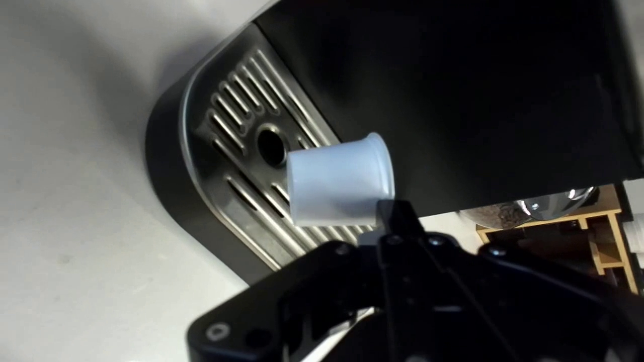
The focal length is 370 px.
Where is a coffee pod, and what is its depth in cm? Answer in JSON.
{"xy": [337, 183], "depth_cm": 17.1}
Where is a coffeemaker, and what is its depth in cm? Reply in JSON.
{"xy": [239, 161], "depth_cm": 20.1}
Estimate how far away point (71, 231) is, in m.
0.17
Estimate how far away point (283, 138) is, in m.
0.23
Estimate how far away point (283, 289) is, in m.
0.10
